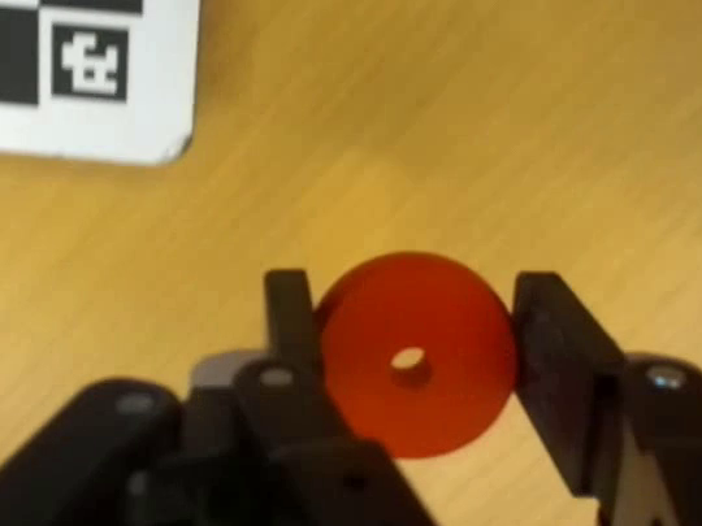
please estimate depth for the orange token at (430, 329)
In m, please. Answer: It's roughly 0.165 m from the lens.
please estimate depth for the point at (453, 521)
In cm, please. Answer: I'd say 25.4 cm.
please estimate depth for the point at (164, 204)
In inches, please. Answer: I'd say 8.3 in.
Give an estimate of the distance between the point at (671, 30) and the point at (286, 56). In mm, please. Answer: roughly 81 mm
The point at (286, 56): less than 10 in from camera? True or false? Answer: True.
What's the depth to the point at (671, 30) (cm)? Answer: 20.8 cm.
